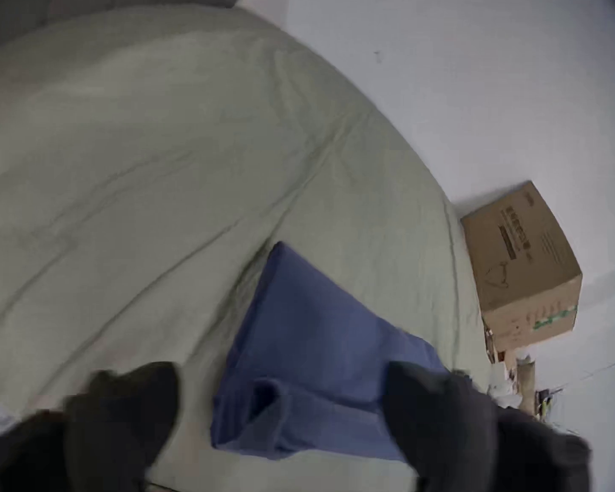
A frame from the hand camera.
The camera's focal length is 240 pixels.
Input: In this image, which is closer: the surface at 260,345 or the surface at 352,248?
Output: surface at 260,345
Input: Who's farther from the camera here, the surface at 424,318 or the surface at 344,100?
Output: surface at 344,100
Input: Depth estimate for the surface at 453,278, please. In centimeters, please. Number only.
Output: 60.5
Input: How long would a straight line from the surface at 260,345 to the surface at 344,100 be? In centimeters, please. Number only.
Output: 66.7
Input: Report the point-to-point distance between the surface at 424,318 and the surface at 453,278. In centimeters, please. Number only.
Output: 31.0
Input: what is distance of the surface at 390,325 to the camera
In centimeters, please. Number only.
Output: 27.2
